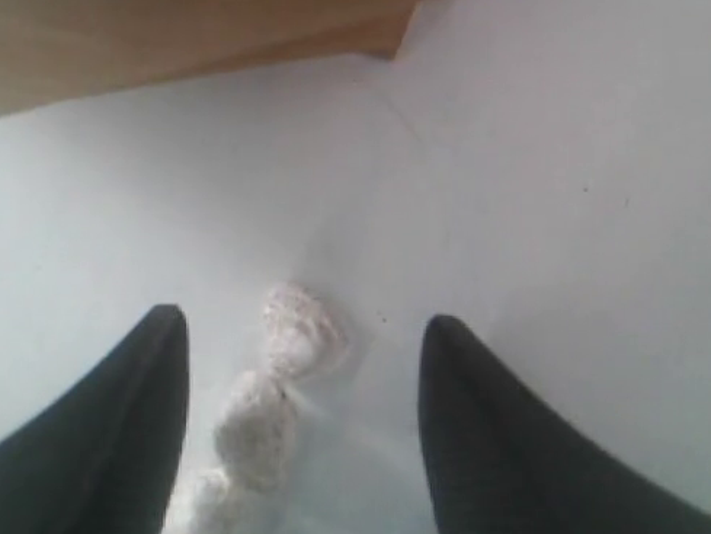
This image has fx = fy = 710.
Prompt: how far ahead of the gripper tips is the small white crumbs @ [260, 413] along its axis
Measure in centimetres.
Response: 1.2

